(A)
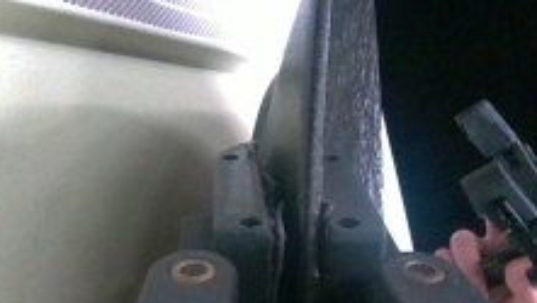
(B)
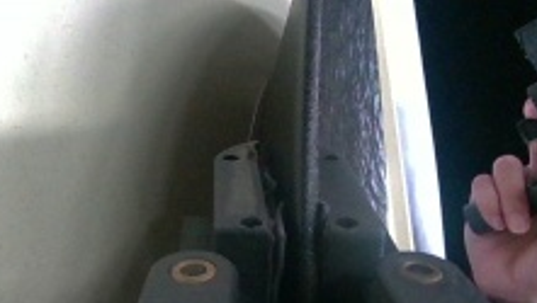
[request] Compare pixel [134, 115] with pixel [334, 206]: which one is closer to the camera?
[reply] pixel [334, 206]
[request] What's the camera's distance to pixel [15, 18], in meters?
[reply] 0.095
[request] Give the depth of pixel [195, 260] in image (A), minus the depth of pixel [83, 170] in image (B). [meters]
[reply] -0.031
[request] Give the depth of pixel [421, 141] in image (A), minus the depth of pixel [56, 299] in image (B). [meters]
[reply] 1.079
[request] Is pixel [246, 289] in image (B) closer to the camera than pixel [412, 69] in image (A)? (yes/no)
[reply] Yes.
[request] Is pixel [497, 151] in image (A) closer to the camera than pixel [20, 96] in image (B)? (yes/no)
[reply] No.
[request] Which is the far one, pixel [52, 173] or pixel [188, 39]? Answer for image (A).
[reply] pixel [188, 39]
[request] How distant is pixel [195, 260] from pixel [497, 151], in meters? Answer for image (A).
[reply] 0.356
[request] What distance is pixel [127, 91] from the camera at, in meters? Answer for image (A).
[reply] 0.190
